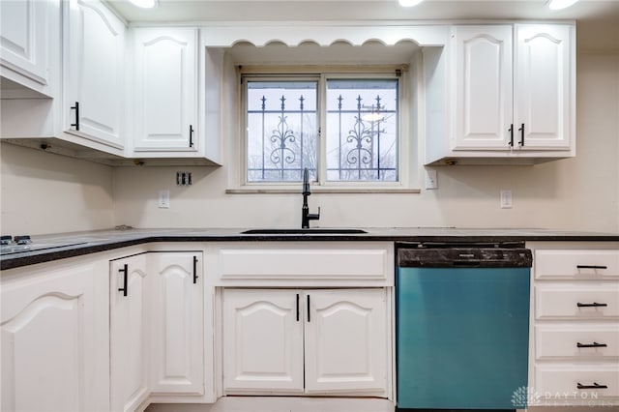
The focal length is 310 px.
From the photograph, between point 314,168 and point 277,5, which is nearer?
point 277,5

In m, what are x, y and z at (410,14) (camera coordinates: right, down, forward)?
(0.57, -1.08, 1.74)

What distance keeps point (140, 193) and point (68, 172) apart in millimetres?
454

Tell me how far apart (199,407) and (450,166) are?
2060mm

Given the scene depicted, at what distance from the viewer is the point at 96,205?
1924mm

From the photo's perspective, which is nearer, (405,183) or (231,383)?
(231,383)

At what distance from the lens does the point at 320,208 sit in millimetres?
2127

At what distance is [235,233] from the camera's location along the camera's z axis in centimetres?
163

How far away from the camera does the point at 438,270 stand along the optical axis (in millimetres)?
1458

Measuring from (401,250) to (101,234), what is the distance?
153cm

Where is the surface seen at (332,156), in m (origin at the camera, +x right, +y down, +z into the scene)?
(0.17, -0.37, 2.26)

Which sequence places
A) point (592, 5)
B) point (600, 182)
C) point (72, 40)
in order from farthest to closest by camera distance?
1. point (600, 182)
2. point (592, 5)
3. point (72, 40)

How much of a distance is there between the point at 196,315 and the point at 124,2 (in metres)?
1.69

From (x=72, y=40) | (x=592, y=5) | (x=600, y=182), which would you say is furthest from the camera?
(x=600, y=182)

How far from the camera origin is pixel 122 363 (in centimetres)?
130

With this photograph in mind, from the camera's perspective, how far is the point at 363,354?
1502 mm

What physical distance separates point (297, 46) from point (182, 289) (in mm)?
1609

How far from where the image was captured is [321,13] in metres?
1.72

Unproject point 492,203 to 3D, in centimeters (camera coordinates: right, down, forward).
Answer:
(125, -2, 209)

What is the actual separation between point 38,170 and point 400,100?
2.21m

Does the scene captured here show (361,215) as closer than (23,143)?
No

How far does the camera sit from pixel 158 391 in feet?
4.90

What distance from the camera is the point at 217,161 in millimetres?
1999
